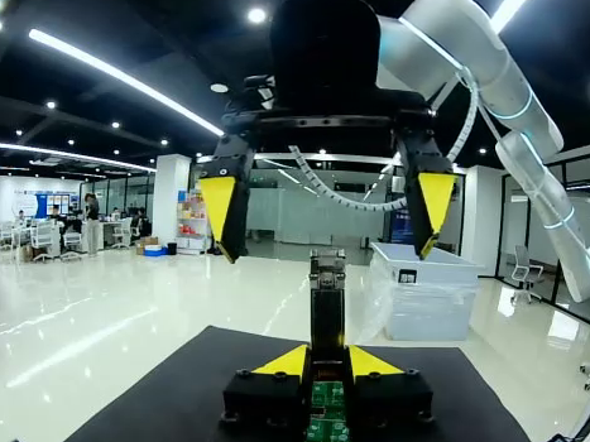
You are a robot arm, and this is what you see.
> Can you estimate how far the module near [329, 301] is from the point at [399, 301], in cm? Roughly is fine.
approximately 223 centimetres
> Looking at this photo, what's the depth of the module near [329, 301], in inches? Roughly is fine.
approximately 4 inches
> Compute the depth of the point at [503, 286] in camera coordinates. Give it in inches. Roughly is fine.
approximately 155 inches
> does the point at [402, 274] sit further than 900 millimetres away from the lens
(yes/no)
yes
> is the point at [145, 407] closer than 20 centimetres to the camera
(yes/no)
no
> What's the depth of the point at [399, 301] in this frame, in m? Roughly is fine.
approximately 2.07 metres
